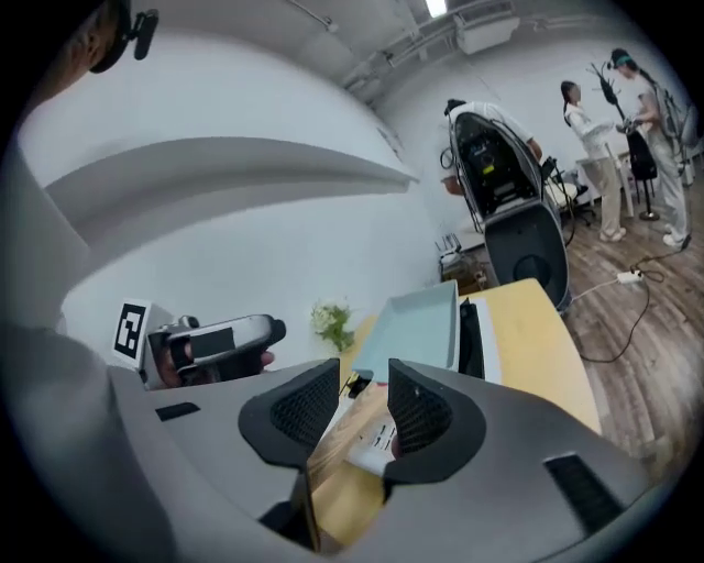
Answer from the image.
Query: Work out how much farther point (429, 187) lies from the camera than point (338, 177) does.
[A] 137.9 centimeters
[B] 94.4 centimeters
[C] 64.7 centimeters
[D] 44.3 centimeters
Result: [A] 137.9 centimeters
Query: How far is point (294, 332) from where the picture was taken?
[A] 47.0 centimeters
[B] 12.8 centimeters
[C] 90.1 centimeters
[D] 24.6 centimeters
Result: [A] 47.0 centimeters
Query: So how far is point (338, 177) from point (333, 316)?
[A] 80.7 centimeters
[B] 55.2 centimeters
Result: [A] 80.7 centimeters
Query: Is point (364, 186) or point (301, 263) the nearer one?
[A] point (301, 263)
[B] point (364, 186)
Result: [A] point (301, 263)
Query: Give the depth of point (297, 158) relative to the camera.
[A] 113.3 centimeters
[B] 56.1 centimeters
[C] 229.1 centimeters
Result: [B] 56.1 centimeters
Query: How long would a straight line from point (429, 187) to point (301, 263) be?
[A] 128.4 centimeters
[B] 255.2 centimeters
[C] 507.4 centimeters
[D] 64.6 centimeters
Result: [B] 255.2 centimeters
Query: Quick check: how far is point (297, 158) from point (364, 186)?
[A] 64.4 centimeters
[B] 44.8 centimeters
Result: [A] 64.4 centimeters
